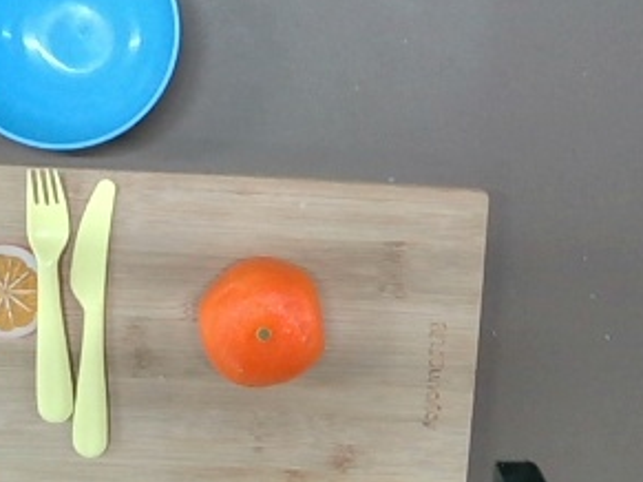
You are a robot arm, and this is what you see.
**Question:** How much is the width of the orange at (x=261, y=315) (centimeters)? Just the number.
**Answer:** 6.7

